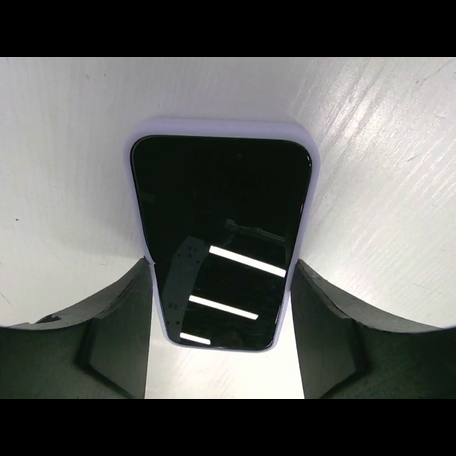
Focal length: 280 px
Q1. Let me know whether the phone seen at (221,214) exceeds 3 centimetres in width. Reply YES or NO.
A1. YES.

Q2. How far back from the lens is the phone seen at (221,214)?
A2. 11.8 centimetres.

